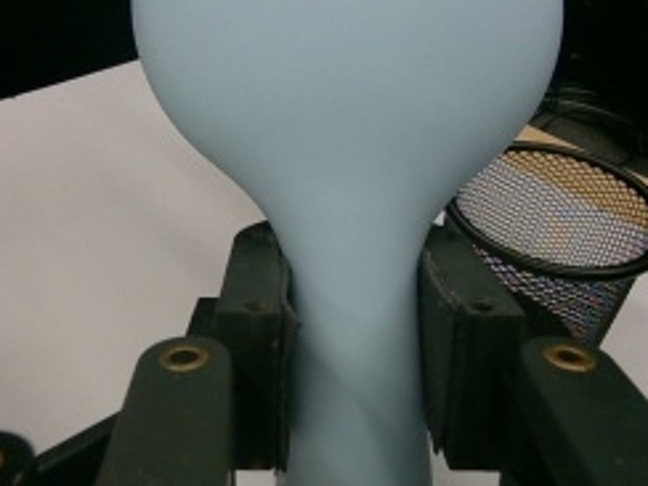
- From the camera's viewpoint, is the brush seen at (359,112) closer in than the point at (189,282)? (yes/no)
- Yes.
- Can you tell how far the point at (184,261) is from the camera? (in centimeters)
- Approximately 33.9cm.
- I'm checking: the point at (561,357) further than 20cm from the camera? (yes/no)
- No.
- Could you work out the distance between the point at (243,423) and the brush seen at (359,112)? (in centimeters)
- Approximately 4.4cm.
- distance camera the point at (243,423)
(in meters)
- Approximately 0.076m.
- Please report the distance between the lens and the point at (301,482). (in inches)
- Approximately 3.6in.
